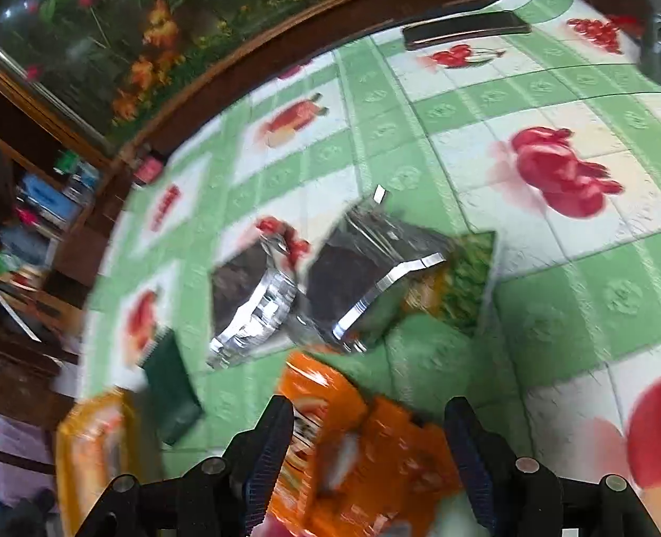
Query: Find the distance between the bench at pixel (621, 283) and the camera.
a. 0.117m b. 0.188m
Result: a
Query: depth from camera for the silver packets at pixel (357, 278)
a. 0.145m b. 0.258m
Result: a
Query: Tell me how far into the scene the orange snack packet at pixel (368, 478) sits, measured from the camera.
a. 0.116m b. 0.082m
Result: a
Query: Estimate the camera's range to the point at (393, 397).
a. 0.150m b. 0.043m c. 0.081m d. 0.023m
Result: a
Query: is the point at (459, 394) nearer to camera compared to the point at (374, 124)
a. Yes b. No
Result: a
Query: ok so the point at (507, 408) and the point at (323, 171), which one is further away from the camera in this shot
a. the point at (507, 408) b. the point at (323, 171)
Result: b
